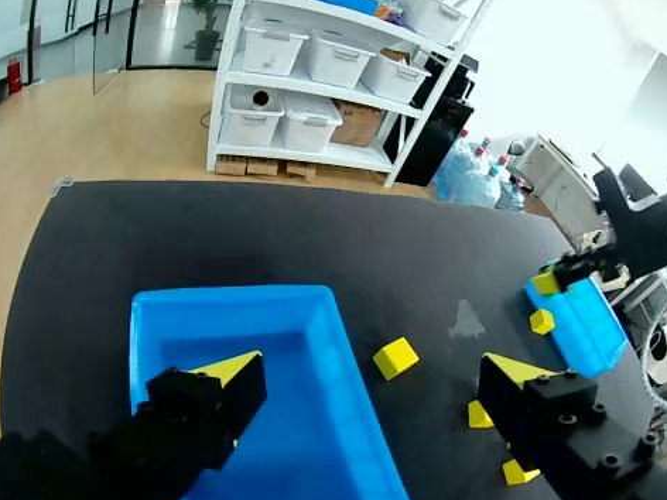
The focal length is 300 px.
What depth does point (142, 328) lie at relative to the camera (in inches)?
7.68

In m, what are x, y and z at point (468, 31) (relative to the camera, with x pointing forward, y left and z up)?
(1.113, -0.654, 1.141)

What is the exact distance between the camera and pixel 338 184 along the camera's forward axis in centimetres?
173.8

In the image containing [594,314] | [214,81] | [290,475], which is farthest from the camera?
[214,81]

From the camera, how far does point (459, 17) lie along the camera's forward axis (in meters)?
1.048

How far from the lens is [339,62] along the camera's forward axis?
48.19 inches

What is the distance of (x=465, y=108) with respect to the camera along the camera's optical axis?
5.134ft

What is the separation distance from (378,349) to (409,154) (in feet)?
5.597

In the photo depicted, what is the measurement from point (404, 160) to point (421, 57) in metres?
0.740

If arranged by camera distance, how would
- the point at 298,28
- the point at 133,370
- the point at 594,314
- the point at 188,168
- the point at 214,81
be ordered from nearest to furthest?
the point at 133,370
the point at 594,314
the point at 298,28
the point at 188,168
the point at 214,81

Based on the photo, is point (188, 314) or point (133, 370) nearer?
point (133, 370)

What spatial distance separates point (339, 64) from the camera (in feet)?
4.040

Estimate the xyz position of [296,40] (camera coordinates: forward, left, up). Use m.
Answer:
(1.077, 0.197, 0.925)

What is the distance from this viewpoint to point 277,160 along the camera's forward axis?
1.650m

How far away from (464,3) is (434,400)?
1.922 metres

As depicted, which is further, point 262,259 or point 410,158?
point 410,158

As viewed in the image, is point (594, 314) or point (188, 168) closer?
point (594, 314)

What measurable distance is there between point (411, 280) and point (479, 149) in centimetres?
177.5

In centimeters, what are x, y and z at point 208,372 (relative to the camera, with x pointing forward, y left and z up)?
(9.3, 4.6, -4.3)

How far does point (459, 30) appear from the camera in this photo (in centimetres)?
133.5

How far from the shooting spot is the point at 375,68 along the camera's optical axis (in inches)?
52.64

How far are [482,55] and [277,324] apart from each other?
2416 millimetres

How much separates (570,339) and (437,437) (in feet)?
1.005
